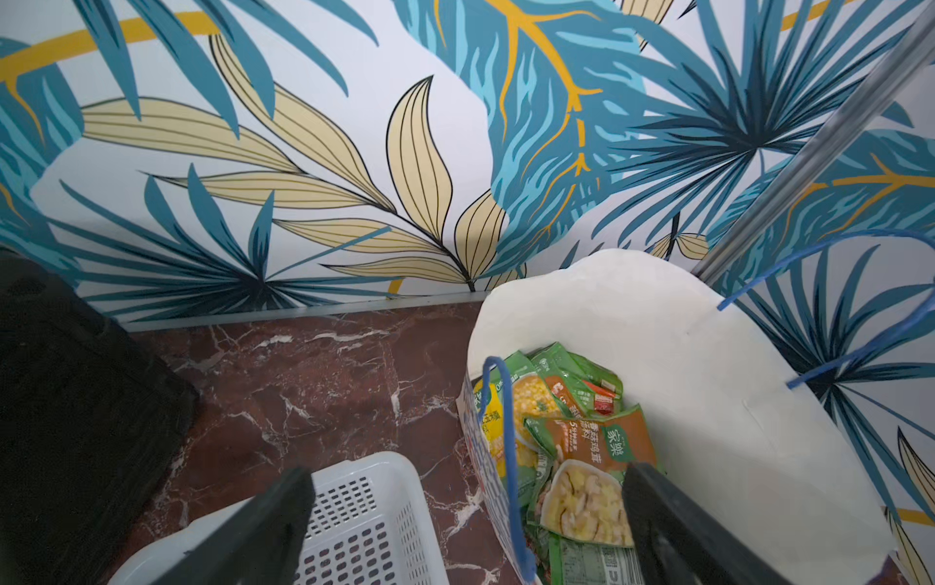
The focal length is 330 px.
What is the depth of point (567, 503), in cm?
32.7
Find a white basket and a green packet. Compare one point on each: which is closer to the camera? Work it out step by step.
White basket: at (371, 541), depth ≈ 38.8 cm
Green packet: at (566, 379), depth ≈ 44.7 cm
Comparison: 38.8 < 44.7
Closer to the camera: white basket
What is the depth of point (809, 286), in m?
0.566
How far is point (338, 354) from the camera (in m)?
0.518
